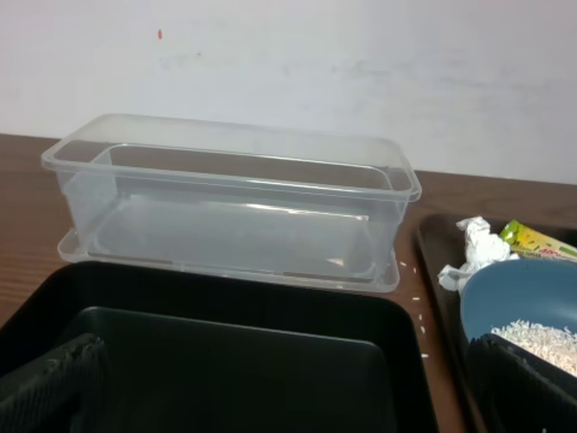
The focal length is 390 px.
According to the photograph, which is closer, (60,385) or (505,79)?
(60,385)

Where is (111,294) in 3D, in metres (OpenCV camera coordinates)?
(-0.144, 0.063, 0.315)

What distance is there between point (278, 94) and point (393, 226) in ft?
1.053

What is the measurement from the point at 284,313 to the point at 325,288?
0.221ft

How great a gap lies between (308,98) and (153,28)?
23.6cm

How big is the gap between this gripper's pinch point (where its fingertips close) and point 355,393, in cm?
20.4

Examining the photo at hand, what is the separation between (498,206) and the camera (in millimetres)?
541

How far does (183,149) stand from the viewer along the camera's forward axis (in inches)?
17.50

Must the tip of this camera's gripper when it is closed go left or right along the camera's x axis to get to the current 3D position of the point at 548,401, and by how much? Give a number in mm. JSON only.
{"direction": "right", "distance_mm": 47}

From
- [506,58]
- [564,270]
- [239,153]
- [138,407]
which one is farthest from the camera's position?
[506,58]

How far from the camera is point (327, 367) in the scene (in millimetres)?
289

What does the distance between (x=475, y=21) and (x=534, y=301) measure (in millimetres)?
382

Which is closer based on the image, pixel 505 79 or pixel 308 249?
pixel 308 249

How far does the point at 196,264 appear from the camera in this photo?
375 millimetres

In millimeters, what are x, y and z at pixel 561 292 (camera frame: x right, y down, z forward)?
(240, 67, 340)

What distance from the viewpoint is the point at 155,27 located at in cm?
53.5

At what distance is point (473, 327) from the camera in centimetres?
30.9

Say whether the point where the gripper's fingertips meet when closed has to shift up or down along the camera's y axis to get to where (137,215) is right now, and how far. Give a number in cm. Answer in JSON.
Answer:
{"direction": "up", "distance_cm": 3.4}

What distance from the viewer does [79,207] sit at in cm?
36.1

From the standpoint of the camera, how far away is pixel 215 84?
0.572m

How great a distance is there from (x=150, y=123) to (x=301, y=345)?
0.291 m

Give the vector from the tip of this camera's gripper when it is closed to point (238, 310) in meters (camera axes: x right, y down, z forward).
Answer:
(-0.039, 0.042, 0.218)

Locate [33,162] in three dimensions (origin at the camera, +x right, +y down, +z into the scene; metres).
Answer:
(-0.358, -0.075, 0.541)

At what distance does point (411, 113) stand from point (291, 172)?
0.248 metres

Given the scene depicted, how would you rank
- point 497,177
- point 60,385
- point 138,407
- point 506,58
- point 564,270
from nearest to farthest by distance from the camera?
1. point 60,385
2. point 138,407
3. point 564,270
4. point 506,58
5. point 497,177

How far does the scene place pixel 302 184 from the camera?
0.316 meters
